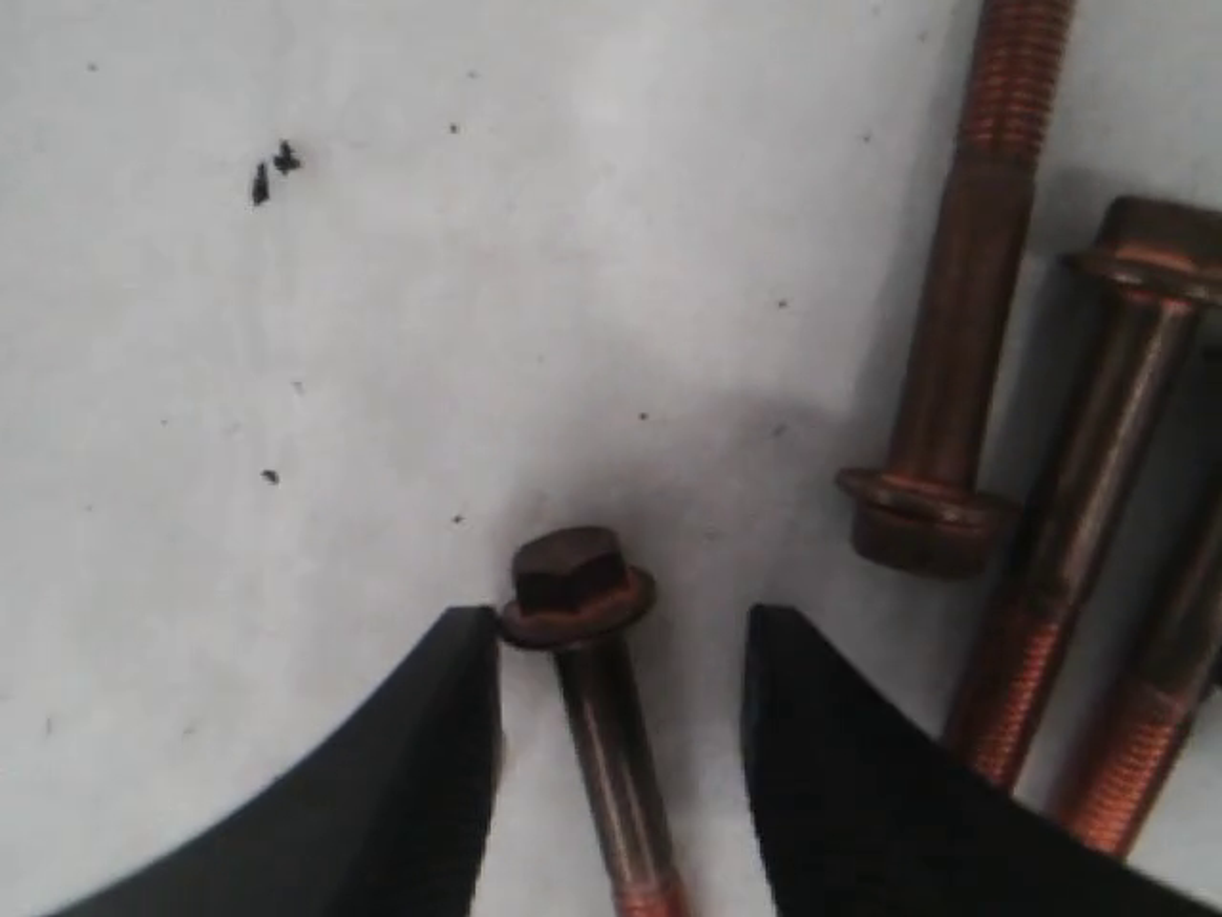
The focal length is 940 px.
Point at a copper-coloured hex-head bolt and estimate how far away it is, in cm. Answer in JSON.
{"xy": [575, 581], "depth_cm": 11.7}
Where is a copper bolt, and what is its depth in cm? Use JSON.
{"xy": [923, 520], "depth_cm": 10.6}
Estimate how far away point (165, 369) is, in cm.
13.5
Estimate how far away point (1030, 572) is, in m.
0.111
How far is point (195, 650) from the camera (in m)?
0.141
